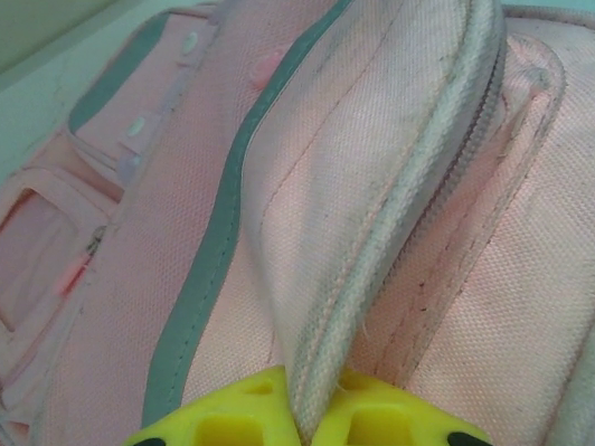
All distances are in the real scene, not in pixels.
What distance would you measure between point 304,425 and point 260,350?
1.37 inches

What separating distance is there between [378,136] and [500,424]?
0.06 metres

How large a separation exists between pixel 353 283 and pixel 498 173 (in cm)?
4.5

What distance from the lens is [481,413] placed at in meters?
0.09

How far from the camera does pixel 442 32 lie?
8.7 centimetres

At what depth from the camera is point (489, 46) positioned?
0.267ft

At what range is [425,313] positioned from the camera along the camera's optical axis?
9.3 centimetres

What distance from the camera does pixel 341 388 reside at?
8.0cm

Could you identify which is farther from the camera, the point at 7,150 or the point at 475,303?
the point at 7,150

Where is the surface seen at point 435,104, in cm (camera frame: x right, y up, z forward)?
(2.5, 2.1, 8.0)

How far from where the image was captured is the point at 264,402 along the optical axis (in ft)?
0.24

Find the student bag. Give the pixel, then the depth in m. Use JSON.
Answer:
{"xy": [422, 248], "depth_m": 0.090}

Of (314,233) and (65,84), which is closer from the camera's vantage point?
(314,233)

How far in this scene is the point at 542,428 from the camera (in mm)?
80

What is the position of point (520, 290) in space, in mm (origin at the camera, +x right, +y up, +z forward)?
(46, -14, 90)

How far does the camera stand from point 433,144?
77mm

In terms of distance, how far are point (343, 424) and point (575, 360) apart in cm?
4.7
